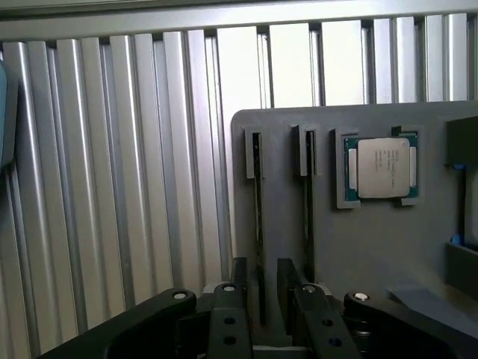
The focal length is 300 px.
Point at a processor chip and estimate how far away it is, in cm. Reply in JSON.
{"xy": [384, 176], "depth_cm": 20.7}
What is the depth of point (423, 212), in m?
0.224
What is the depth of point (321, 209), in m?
0.223
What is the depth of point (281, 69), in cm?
22.4
